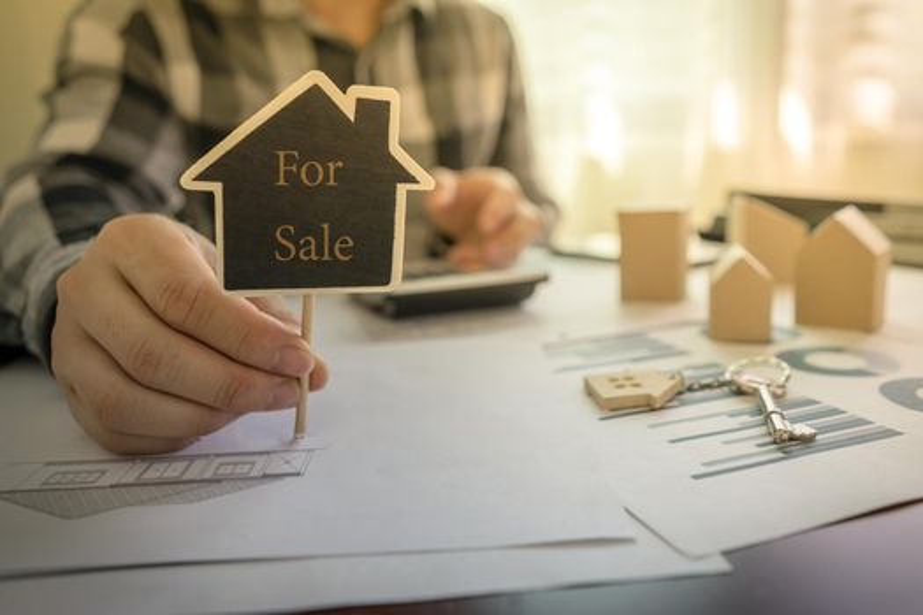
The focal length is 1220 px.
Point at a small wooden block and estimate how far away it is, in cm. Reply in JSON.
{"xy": [843, 274], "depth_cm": 56.5}
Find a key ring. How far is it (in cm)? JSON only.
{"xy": [760, 380], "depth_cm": 47.4}
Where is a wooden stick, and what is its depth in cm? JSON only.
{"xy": [305, 378], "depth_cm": 43.6}
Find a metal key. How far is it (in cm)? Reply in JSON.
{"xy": [769, 397], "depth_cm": 45.4}
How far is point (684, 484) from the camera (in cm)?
39.6
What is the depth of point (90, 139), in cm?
67.9
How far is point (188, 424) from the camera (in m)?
0.422
